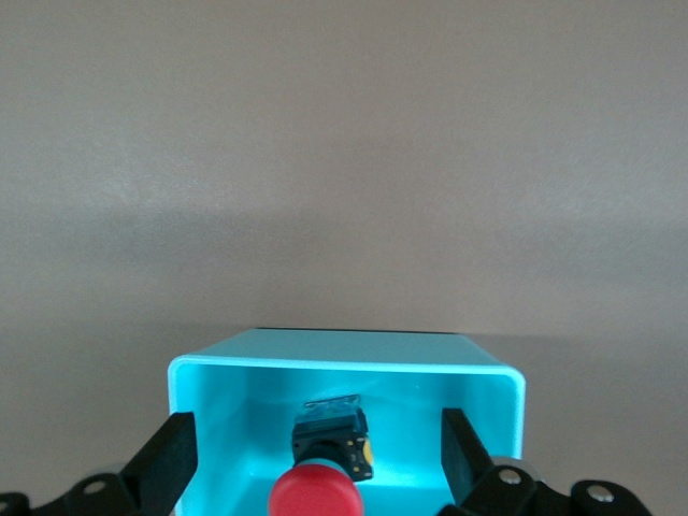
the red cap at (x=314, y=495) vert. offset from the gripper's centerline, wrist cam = 3 cm down
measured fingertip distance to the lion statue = no lion statue in this image
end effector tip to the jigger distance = not in view
